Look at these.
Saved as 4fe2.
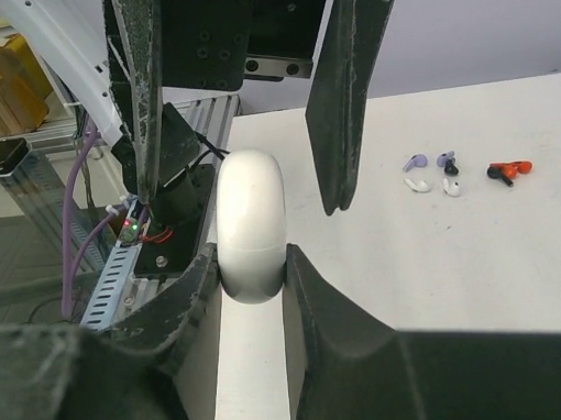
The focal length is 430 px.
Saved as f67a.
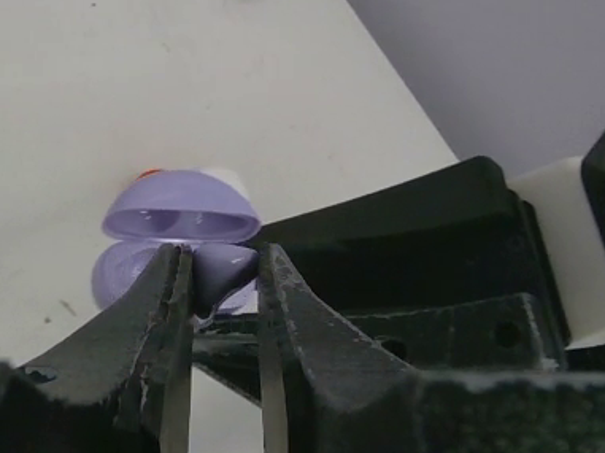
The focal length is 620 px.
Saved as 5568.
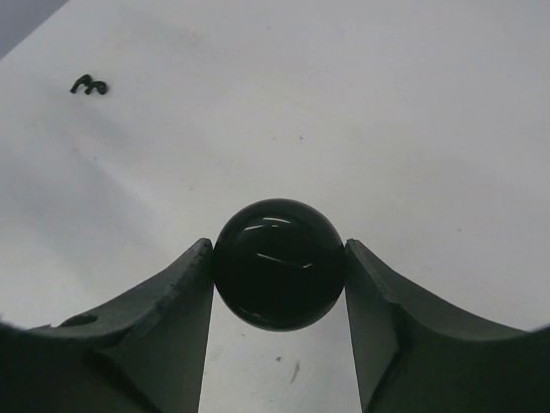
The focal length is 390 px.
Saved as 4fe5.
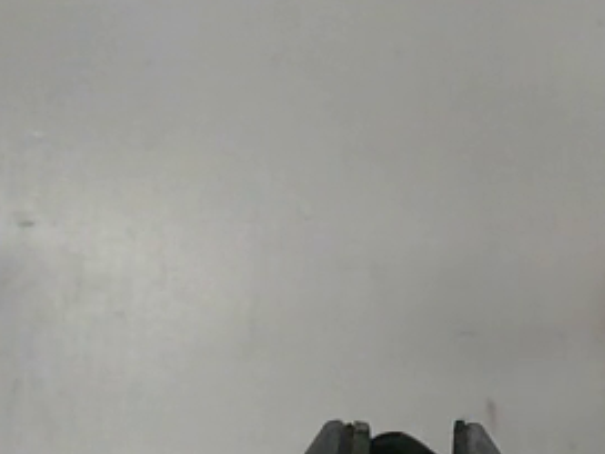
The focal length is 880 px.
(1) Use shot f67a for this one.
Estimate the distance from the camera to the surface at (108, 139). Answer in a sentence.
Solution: Looking through the camera, the surface at (108, 139) is about 46.8 cm away.
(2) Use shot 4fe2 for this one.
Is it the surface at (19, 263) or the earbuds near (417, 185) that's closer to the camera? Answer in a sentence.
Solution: From the camera's viewpoint, the closer of the surface at (19, 263) and the earbuds near (417, 185) is the earbuds near (417, 185).
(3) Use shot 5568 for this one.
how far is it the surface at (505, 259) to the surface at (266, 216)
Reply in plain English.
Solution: Straight-line distance, the surface at (505, 259) to the surface at (266, 216): 24.5 cm.
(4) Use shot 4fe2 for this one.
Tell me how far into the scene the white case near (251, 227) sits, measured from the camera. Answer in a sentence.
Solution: From where the picture was taken, the white case near (251, 227) is about 12.1 cm away.
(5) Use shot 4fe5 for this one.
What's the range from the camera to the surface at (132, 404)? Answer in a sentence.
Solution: The surface at (132, 404) has a depth from the camera of 27.1 cm.
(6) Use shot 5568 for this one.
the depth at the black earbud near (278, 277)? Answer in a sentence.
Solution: The picture puts the black earbud near (278, 277) at a depth of 13.2 cm.
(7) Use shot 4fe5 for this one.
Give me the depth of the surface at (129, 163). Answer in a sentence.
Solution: The surface at (129, 163) lies at roughly 26.7 cm from the camera.
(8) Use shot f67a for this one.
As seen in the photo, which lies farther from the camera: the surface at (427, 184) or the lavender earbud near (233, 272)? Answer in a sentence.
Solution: Depth comparison of the surface at (427, 184) and the lavender earbud near (233, 272): the farther is the surface at (427, 184).
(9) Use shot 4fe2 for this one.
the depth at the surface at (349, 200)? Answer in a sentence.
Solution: The z-distance from the camera to the surface at (349, 200) is 15.2 cm.
